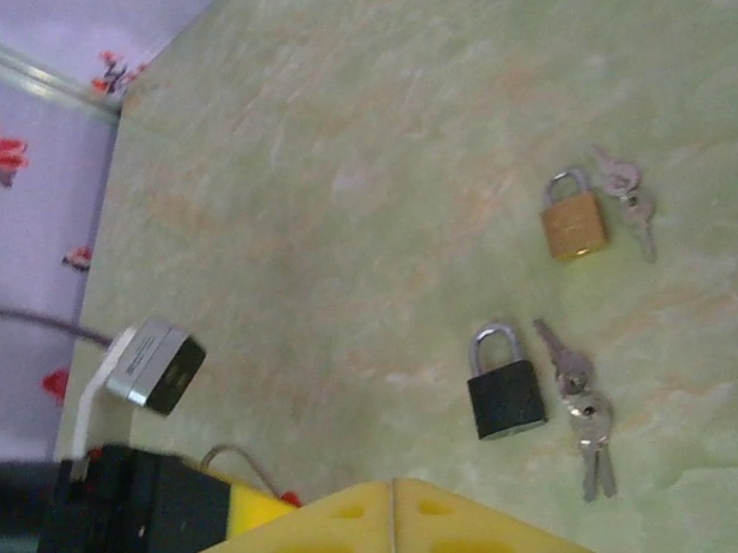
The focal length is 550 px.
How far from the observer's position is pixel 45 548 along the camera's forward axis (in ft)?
0.70

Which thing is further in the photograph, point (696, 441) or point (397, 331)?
point (397, 331)

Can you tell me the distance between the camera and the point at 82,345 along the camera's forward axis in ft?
2.25

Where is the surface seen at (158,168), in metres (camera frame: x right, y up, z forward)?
(-0.238, 0.123, 0.628)

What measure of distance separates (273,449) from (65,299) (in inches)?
21.72

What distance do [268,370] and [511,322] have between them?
0.19 meters

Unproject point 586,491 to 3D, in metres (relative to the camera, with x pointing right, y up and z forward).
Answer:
(0.087, -0.086, 0.214)

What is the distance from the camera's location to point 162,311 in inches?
20.79

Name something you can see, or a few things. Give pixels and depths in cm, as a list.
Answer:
- smaller brass padlock (573, 228): 23.9 cm
- black padlock (504, 398): 23.7 cm

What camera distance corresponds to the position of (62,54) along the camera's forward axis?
746 mm

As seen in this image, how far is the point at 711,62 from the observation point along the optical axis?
0.22 meters

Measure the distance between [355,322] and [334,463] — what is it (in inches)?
3.29

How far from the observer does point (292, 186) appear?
42.3 centimetres

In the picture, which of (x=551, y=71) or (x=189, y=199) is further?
(x=189, y=199)

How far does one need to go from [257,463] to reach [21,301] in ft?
1.75

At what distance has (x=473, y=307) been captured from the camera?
0.906 feet

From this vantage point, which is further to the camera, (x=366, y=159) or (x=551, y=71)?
(x=366, y=159)

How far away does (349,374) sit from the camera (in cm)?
32.7
